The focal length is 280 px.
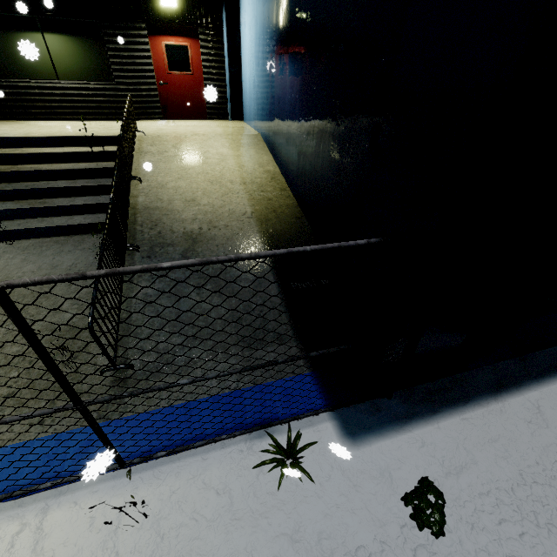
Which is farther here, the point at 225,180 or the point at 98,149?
the point at 98,149

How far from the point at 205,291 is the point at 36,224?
4.40 metres

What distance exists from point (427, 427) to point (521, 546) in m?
0.97

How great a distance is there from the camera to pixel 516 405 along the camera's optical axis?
317 cm

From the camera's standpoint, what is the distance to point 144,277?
14.0 feet

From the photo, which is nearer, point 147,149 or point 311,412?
point 311,412

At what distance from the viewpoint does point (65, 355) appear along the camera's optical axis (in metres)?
3.21

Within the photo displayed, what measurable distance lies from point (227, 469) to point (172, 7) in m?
11.3

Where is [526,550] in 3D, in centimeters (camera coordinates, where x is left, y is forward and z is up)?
(-191, 214, -209)

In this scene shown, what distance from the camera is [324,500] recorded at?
239 centimetres

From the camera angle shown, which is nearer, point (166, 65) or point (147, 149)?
point (147, 149)

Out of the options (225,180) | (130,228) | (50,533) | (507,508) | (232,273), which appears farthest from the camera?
(225,180)

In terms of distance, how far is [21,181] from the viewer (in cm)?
638

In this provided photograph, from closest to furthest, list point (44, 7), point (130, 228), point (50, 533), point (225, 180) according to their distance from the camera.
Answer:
1. point (50, 533)
2. point (130, 228)
3. point (225, 180)
4. point (44, 7)

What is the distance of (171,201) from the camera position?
5582 millimetres

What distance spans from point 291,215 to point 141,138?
15.6 ft

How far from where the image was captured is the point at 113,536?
2.16m

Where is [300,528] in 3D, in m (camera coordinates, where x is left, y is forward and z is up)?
(-0.18, 2.24, -2.01)

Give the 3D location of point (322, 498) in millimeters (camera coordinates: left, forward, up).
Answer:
(-379, 2402, -1896)

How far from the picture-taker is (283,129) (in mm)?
6176

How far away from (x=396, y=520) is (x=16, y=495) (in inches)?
124

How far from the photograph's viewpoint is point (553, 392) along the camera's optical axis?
331 centimetres

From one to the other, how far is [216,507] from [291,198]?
5.29 metres
